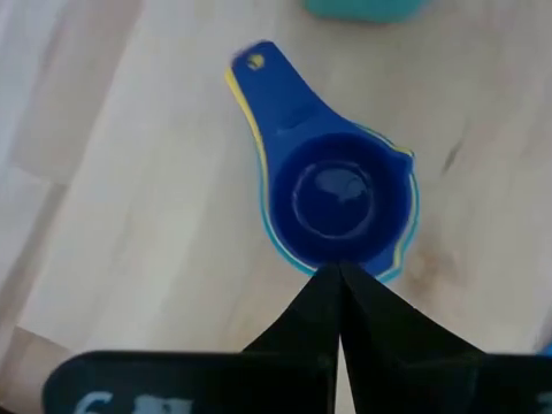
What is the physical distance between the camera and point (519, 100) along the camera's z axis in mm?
243

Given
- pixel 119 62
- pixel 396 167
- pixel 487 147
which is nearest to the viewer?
pixel 396 167

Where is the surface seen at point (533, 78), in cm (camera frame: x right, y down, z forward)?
(17.6, -8.8, 24.2)

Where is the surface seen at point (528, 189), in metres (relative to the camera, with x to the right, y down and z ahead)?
(0.174, -0.012, 0.243)

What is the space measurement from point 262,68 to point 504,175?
6.97 inches

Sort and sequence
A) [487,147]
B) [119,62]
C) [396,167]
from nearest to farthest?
1. [396,167]
2. [487,147]
3. [119,62]

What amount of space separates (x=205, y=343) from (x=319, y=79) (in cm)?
20.0

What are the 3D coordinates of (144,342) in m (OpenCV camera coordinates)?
(-0.092, 0.095, 0.267)

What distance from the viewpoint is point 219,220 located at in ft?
0.860

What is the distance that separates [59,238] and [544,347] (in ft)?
1.145

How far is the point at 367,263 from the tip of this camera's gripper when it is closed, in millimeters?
88

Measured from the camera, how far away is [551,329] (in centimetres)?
24.3

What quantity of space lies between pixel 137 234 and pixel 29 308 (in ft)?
0.312

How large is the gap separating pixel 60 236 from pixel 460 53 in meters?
0.306

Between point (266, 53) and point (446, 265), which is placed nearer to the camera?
point (266, 53)

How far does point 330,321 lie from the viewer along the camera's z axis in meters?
0.069

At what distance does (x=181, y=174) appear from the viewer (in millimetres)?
264

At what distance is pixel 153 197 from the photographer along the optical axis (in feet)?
0.872

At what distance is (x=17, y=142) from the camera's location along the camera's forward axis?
274 mm

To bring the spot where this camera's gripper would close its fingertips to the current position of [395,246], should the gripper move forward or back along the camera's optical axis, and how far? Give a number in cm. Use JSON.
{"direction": "forward", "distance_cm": 8.3}

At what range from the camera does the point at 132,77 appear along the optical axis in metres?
0.266

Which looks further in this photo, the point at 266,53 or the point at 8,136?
the point at 8,136

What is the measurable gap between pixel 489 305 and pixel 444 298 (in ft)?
0.104

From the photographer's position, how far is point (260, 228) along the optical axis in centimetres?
25.9

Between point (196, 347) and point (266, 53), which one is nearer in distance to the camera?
point (266, 53)

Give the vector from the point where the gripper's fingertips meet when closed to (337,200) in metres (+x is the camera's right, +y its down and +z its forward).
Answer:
(0.017, -0.024, 0.096)

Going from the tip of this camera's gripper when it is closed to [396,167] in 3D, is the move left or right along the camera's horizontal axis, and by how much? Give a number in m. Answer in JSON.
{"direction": "right", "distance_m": 0.046}
